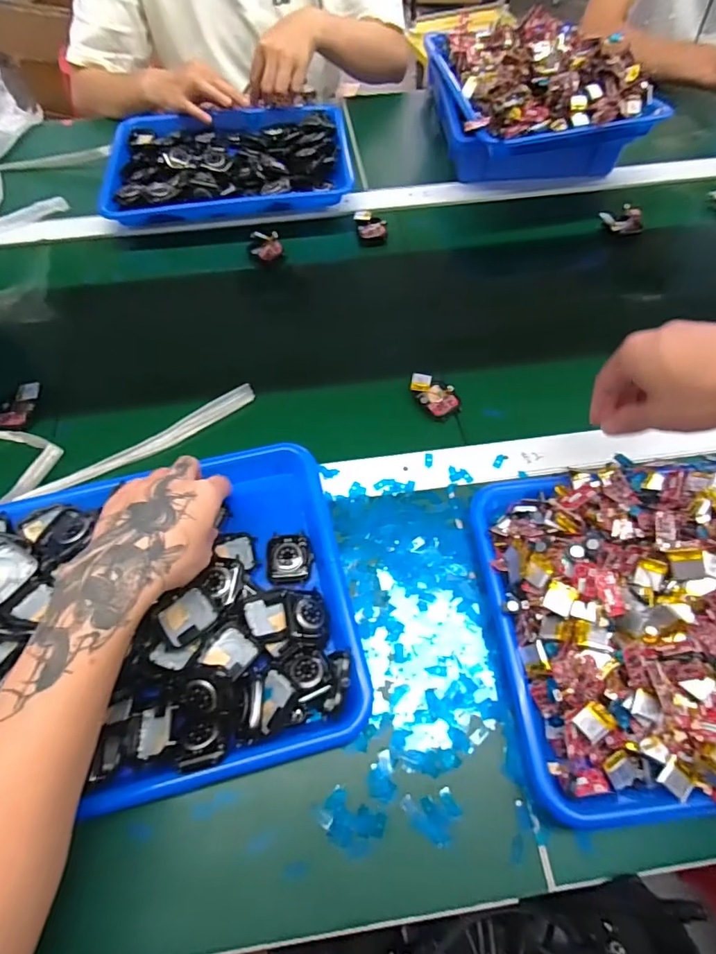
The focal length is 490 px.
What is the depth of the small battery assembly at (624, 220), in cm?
64.2
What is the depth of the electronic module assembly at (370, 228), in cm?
65.3
